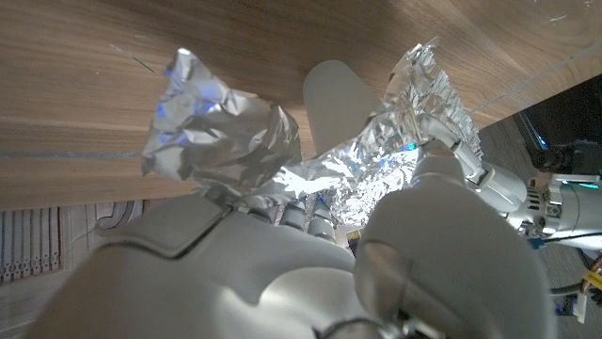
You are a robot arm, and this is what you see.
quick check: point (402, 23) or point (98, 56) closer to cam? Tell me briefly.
Should be point (98, 56).
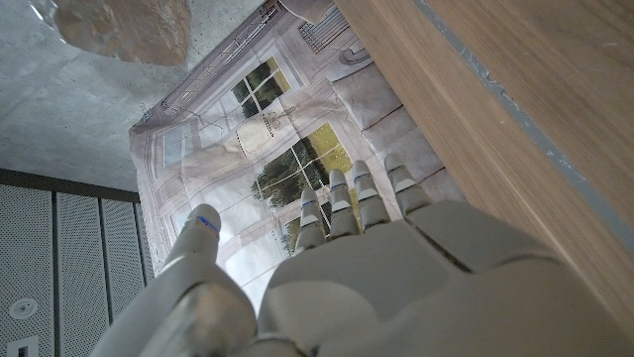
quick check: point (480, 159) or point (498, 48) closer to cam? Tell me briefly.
Should be point (498, 48).
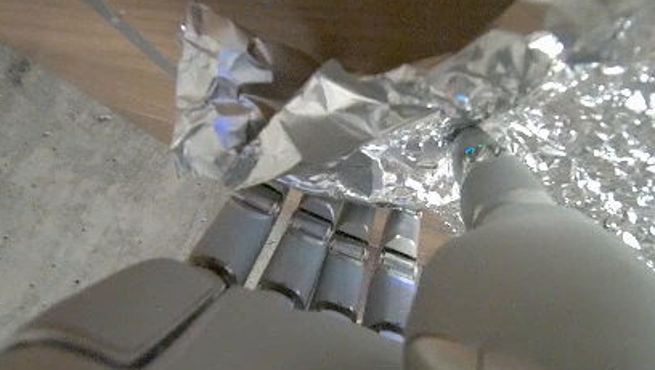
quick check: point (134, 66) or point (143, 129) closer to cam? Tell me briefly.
Should be point (134, 66).
